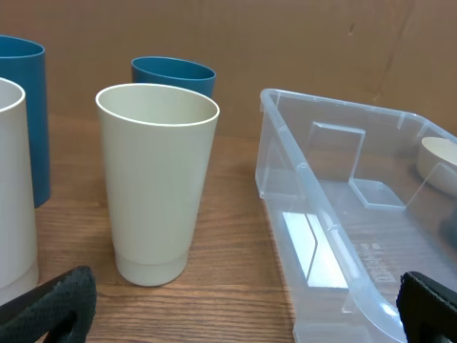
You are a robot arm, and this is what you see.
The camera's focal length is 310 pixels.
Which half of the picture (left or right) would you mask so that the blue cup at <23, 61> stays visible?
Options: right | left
right
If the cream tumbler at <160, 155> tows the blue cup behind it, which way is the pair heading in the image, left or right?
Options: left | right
right
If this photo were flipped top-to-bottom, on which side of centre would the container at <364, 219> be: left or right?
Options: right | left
right
